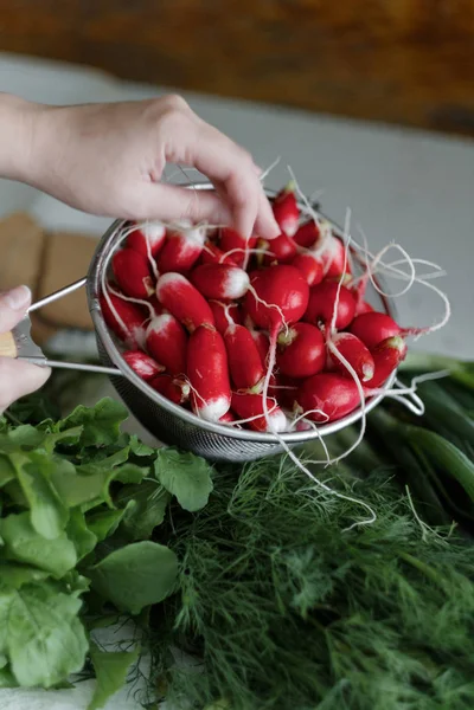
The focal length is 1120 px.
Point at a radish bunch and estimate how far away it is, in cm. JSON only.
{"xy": [250, 321], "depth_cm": 64.1}
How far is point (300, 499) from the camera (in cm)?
61.6
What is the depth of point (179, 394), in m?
0.608
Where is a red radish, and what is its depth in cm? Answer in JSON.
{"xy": [209, 373], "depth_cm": 60.2}
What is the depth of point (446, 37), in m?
0.899
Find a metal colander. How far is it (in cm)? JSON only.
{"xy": [167, 411], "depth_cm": 60.8}
